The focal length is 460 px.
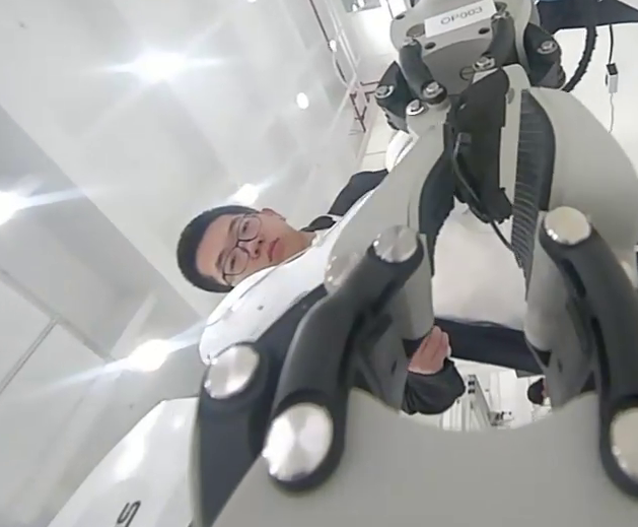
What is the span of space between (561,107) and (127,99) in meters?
5.489

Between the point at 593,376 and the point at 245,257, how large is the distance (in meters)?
1.074

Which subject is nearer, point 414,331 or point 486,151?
point 414,331

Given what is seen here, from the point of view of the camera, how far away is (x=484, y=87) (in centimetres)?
15.0

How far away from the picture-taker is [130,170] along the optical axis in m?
5.078

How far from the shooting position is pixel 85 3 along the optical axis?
4.691 meters

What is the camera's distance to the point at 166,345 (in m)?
5.727

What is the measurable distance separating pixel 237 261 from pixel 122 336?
4.656 meters

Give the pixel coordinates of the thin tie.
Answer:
(494, 210)

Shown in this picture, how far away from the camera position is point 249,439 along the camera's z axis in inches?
3.10

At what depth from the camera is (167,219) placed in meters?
5.339

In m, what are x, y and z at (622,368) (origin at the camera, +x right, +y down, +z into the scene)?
(0.043, 0.016, 0.063)

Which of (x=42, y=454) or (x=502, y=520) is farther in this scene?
(x=42, y=454)

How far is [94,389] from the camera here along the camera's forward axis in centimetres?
553.7

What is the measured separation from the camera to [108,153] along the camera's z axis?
16.165 feet

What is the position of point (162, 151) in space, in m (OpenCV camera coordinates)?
(-1.537, -1.202, 5.287)

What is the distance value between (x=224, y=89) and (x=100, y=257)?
2.036m

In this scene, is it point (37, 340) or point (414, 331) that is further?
point (37, 340)
